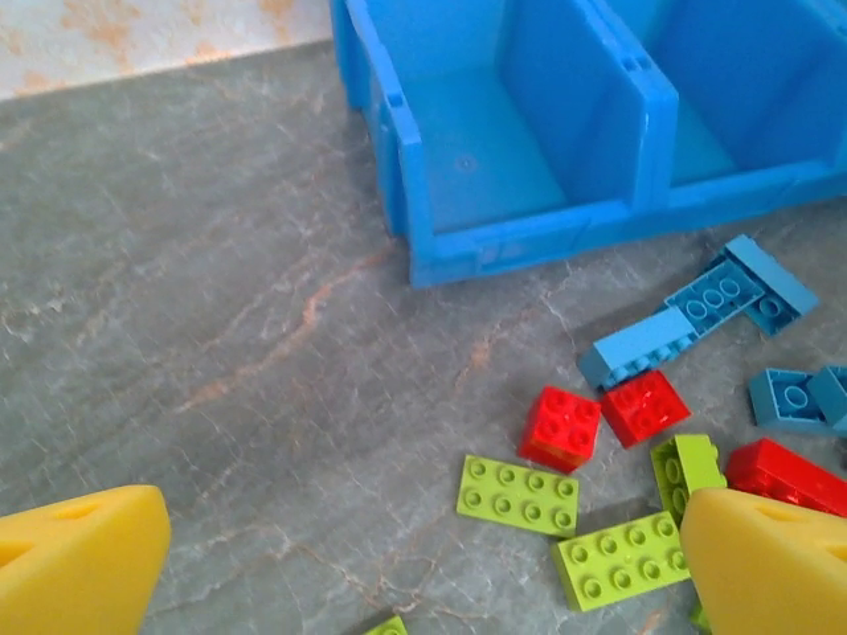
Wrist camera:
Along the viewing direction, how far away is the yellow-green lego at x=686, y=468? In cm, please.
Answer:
about 27.0 cm
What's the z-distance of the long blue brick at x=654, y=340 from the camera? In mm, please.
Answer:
about 306 mm
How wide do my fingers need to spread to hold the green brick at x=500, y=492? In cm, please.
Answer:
about 3.1 cm
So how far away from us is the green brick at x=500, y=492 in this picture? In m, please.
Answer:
about 0.282 m
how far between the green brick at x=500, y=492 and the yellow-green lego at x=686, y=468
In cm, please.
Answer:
about 9.7 cm
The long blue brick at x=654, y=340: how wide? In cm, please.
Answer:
about 2.7 cm
